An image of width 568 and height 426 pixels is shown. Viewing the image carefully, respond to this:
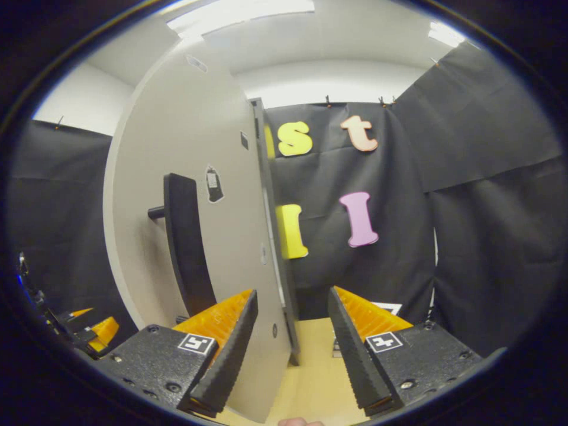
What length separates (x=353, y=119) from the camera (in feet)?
2.911

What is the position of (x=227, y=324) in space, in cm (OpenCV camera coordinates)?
(-3.5, 7.7, 9.4)

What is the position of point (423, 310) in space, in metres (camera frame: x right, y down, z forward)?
(0.825, 0.648, 0.749)

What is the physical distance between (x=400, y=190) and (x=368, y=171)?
202 millimetres

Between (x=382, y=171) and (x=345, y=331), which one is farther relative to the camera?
(x=382, y=171)

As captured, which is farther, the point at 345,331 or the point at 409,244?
the point at 409,244

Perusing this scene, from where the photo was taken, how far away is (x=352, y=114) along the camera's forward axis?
2.940ft

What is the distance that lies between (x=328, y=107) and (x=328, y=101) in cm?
5.4

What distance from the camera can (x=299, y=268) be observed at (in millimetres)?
854

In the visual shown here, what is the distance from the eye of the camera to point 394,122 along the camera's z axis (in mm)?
837

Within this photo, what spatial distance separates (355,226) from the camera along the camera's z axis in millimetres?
826

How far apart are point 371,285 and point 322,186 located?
2.000 ft

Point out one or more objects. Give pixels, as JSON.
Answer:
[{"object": "dark bar handle", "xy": [186, 242]}, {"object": "door", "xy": [194, 173]}]

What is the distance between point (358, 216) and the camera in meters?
0.828

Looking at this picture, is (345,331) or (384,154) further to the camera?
(384,154)

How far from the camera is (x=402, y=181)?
814mm

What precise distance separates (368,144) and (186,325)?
1.040 m

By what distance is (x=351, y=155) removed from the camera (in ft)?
2.863
